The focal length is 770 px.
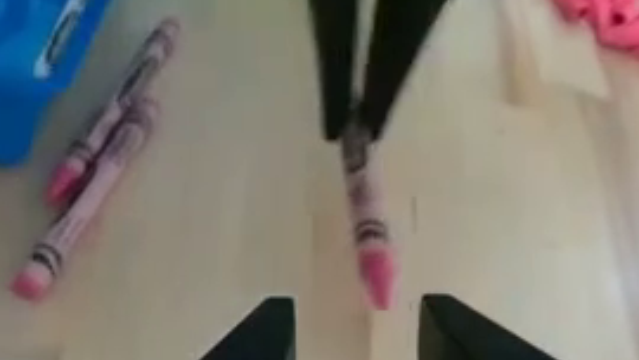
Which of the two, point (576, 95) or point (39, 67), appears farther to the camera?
point (576, 95)

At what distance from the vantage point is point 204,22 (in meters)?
0.304

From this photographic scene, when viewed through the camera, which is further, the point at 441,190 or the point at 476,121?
the point at 476,121

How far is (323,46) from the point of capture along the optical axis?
8.12 inches

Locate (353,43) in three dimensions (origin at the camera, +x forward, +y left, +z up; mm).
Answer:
(206, -9, 36)

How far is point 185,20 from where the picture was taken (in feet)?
0.988

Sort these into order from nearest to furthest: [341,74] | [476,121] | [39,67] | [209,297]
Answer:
1. [341,74]
2. [209,297]
3. [39,67]
4. [476,121]

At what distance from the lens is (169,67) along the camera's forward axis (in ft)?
0.930

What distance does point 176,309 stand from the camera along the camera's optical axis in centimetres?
22.9

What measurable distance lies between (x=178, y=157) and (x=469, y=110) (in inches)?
5.35

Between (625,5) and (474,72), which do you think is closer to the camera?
(474,72)

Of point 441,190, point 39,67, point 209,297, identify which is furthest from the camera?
point 441,190

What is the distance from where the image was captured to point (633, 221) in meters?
0.334

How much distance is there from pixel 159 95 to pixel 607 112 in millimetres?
219

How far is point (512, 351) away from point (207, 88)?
0.215 m

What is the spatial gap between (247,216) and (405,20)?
3.51 inches

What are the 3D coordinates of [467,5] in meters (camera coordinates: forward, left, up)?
(0.381, -0.072, 0.085)

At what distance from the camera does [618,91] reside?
38.6cm

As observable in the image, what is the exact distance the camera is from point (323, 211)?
272mm

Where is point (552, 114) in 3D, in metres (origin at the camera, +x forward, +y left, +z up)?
(0.355, -0.106, 0.030)

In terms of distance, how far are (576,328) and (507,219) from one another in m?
0.048

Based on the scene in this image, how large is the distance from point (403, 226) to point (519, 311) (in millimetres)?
52

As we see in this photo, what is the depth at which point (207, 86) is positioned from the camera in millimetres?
285
